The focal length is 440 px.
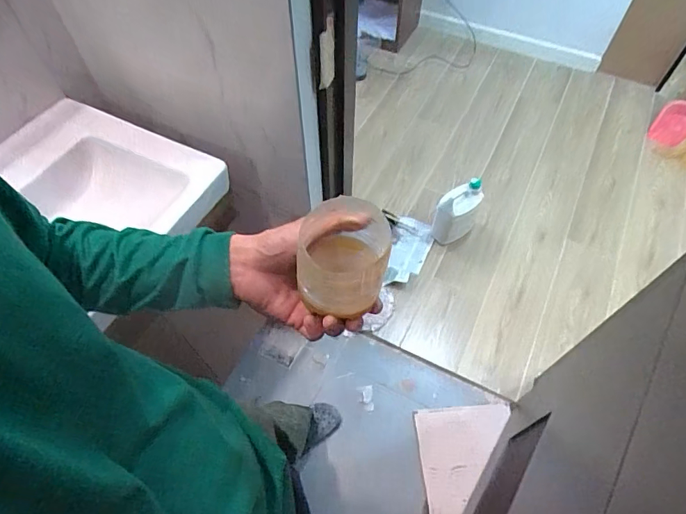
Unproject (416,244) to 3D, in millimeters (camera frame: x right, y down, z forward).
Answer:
(309, -51, 1854)

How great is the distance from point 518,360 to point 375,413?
550mm

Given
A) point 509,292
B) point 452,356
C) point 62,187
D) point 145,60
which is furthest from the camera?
point 509,292

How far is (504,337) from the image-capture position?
5.391ft

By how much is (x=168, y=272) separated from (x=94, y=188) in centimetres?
66.2

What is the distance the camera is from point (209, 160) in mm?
853

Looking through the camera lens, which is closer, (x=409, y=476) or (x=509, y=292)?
(x=409, y=476)

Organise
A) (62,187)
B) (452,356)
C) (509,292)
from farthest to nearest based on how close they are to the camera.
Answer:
(509,292) > (452,356) > (62,187)

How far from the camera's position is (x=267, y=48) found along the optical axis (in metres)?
0.771

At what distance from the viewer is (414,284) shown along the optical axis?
5.729 feet

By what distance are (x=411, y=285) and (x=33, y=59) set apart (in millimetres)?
1341

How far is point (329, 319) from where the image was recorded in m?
0.390

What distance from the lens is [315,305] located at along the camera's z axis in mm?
385

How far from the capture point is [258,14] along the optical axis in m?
0.718

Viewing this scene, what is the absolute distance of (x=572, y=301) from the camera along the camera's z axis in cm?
178.9

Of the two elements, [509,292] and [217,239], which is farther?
[509,292]

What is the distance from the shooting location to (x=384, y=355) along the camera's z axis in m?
1.589

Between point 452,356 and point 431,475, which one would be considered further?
point 452,356

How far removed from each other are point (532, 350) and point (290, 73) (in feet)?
4.373

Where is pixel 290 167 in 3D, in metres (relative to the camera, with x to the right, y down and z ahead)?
(-0.120, -0.203, 1.003)

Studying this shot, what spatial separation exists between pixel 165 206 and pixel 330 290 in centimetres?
67.4

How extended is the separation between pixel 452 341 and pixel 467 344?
0.170 ft

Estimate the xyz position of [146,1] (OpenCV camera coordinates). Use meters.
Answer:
(-0.309, -0.402, 0.695)
